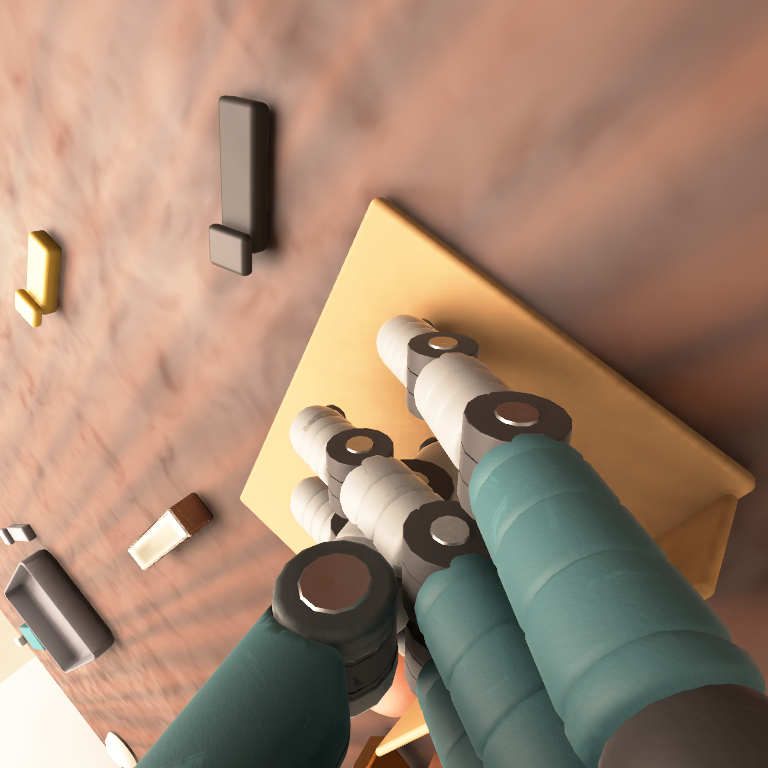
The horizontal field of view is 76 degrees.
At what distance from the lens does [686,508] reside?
124 millimetres

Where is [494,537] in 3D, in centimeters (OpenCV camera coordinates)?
(1.5, 2.1, 6.7)

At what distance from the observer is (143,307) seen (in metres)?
0.222

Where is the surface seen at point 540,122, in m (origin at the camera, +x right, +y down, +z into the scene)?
(0.036, -0.060, 0.112)

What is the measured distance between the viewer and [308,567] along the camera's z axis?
3.64 inches

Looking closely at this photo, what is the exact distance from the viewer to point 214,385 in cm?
21.8

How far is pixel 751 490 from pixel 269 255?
0.505 ft

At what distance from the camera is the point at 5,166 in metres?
0.235

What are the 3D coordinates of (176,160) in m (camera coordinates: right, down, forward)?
(-0.074, -0.080, 0.176)

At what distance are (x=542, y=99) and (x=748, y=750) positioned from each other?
0.117m

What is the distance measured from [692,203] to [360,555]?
10.0 cm

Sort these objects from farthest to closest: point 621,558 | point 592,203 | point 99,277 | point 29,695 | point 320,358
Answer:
point 29,695
point 99,277
point 320,358
point 592,203
point 621,558

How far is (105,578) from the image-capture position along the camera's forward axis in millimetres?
400

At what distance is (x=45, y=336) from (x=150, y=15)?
0.197 metres

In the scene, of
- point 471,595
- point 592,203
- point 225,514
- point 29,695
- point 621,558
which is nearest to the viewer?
point 621,558

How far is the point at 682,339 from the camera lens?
115 millimetres

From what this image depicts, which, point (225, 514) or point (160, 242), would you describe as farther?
point (225, 514)

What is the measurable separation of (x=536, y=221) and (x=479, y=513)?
80 mm

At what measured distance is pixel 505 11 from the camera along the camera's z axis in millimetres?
107

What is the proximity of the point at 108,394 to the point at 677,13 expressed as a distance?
0.285 meters

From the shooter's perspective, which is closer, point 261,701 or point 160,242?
point 261,701

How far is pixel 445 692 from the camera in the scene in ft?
0.288

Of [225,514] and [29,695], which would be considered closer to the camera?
[225,514]
